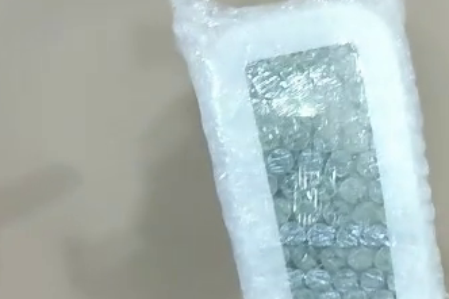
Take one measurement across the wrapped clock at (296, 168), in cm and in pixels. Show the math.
Real span ≈ 8.0 cm
Edges: (215, 182), (424, 147)
Span in the image = sqrt((424 - 215)^2 + (182 - 147)^2) = 212 px
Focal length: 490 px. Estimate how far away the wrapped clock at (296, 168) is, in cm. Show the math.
Distance from the camera = focal length * real span / span in the image = 490 * 8.0 / 212 = 18.5 cm
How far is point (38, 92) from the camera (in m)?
0.235
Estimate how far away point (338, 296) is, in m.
0.186
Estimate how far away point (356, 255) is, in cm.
18.1
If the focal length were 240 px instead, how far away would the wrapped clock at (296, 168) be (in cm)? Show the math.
Distance from the camera = focal length * real span / span in the image = 240 * 8.0 / 212 = 9.1 cm
